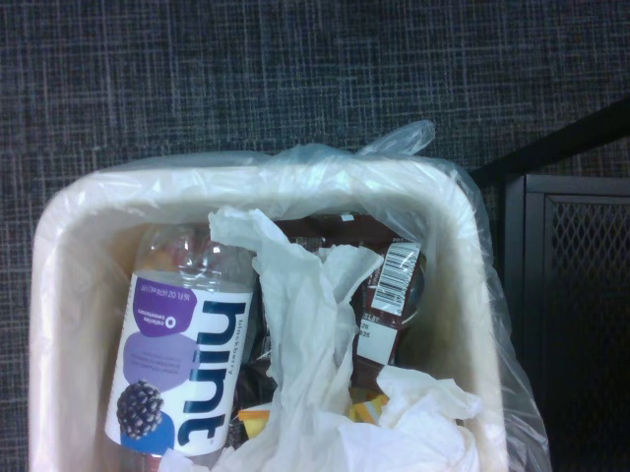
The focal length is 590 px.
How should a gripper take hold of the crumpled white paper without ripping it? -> Pinch it gently and lift slowly
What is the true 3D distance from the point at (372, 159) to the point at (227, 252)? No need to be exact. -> 9 centimeters
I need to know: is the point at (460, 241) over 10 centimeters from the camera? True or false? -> true
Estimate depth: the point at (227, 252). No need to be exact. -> 31 centimeters
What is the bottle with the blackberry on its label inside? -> A lined trash bin
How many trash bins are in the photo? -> There is one trash bin.
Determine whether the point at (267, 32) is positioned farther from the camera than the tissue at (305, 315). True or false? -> true
